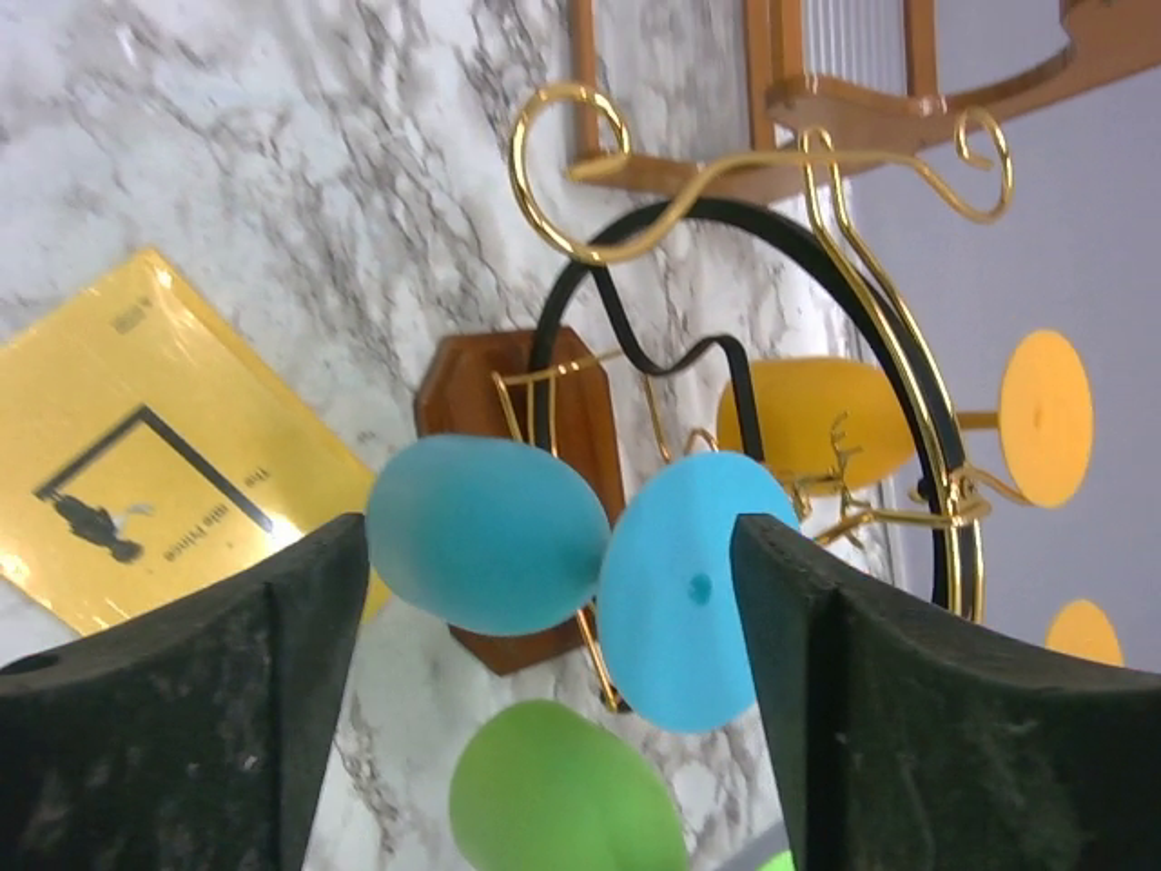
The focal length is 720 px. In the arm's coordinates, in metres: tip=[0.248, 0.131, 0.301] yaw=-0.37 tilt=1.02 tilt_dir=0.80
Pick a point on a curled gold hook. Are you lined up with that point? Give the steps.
Curled gold hook: at (566, 91)
Going straight down, the gripper lands at: (287, 486)
Offset right in the image ~ 0.023 m
Offset up in the image ~ 0.112 m
Image right, in the arm's axes = (cos(yaw), sin(yaw)) = (cos(-0.37), sin(-0.37)) = (0.932, -0.362)
Image up, in the arm's axes = (-sin(yaw), cos(yaw)) = (0.362, 0.932)
Move = offset right * image right + offset up * image up = 0.023 * (0.932, -0.362) + 0.112 * (0.362, 0.932) = (0.062, 0.096) m
Goal = tip + move = (0.248, 0.131) + (0.062, 0.096) = (0.310, 0.227) m
Length of the move = sqrt(0.062**2 + 0.096**2) = 0.114 m
Lined up (within 0.02 m)? 0.114 >= 0.02, so no
